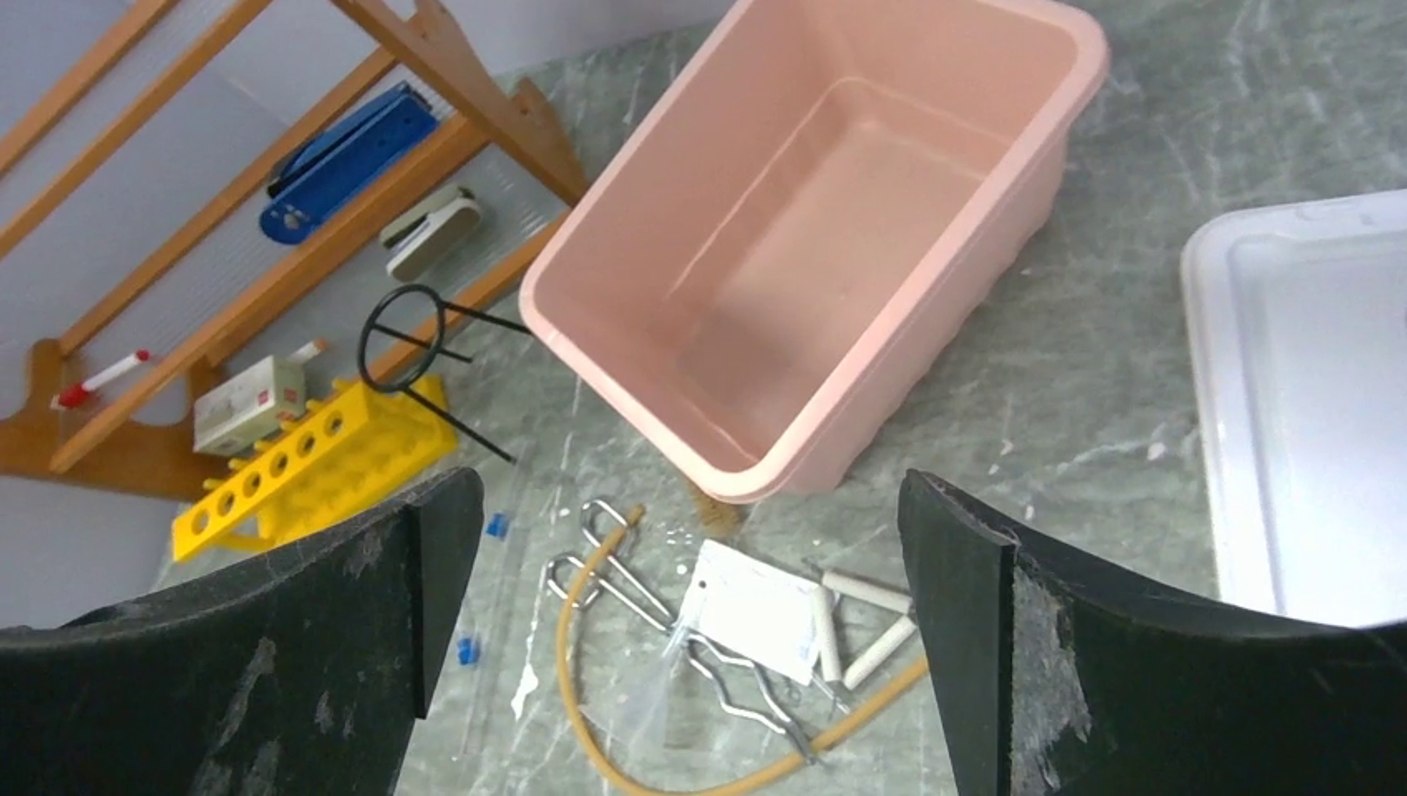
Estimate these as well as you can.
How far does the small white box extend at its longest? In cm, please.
It's about 12.2 centimetres long.
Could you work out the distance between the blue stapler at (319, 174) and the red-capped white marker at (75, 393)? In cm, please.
Looks like 31.6 centimetres.
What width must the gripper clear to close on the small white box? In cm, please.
I'd say 6.4 centimetres.
